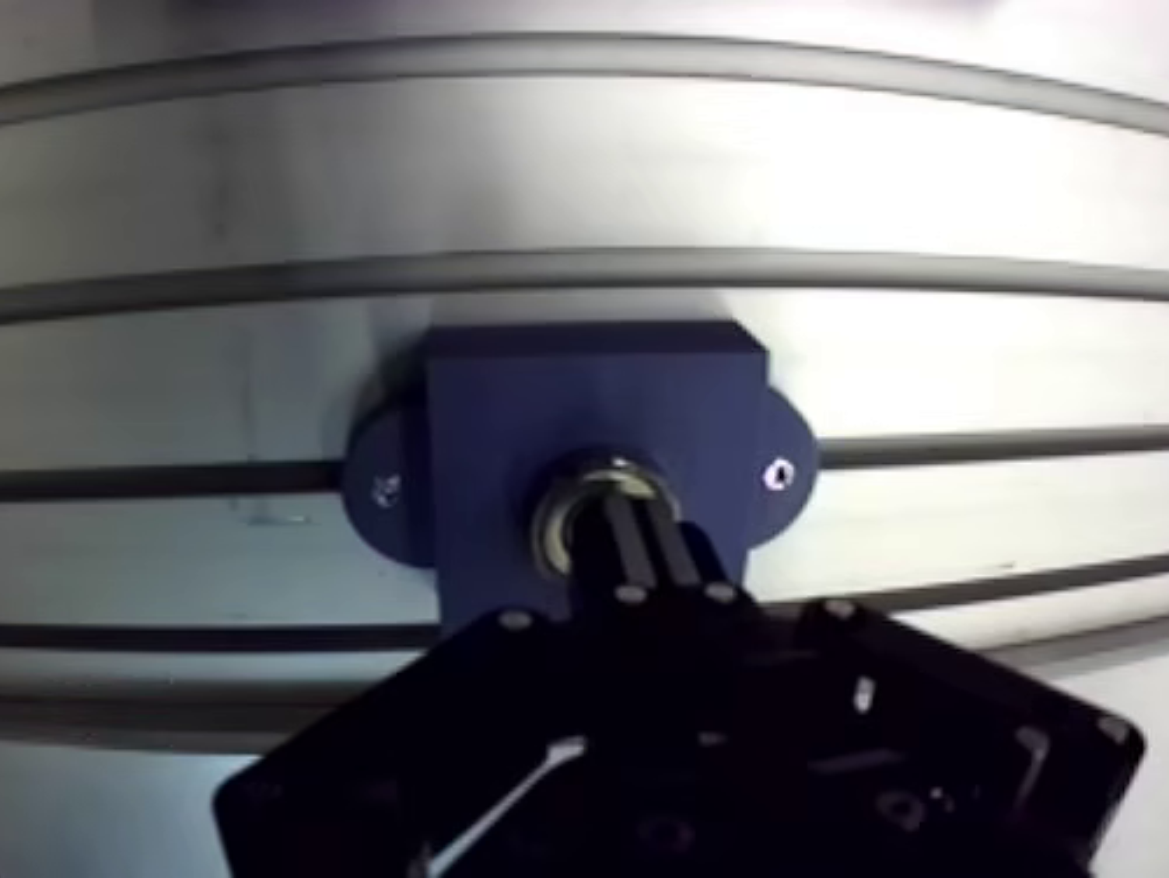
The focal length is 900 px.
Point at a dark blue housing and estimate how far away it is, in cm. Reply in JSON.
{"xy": [507, 402], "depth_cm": 19.1}
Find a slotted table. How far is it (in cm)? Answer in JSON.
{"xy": [145, 208], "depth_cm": 19.3}
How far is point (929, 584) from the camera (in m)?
0.245
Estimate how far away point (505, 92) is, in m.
0.186
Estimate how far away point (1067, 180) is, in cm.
19.4
